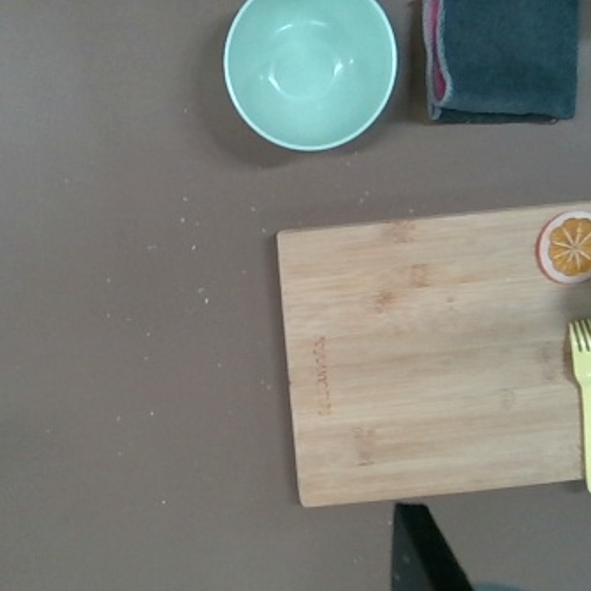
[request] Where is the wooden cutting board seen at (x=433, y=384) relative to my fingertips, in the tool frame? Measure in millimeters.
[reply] right by 171 mm / down by 78 mm / forward by 387 mm
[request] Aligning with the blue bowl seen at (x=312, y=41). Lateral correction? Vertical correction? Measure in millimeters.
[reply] right by 65 mm / up by 190 mm
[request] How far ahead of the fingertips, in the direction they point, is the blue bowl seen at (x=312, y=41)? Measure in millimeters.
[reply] roughly 363 mm
